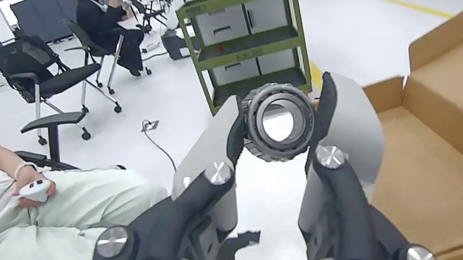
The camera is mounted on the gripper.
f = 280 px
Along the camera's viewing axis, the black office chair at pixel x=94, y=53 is 2619 millimeters out.
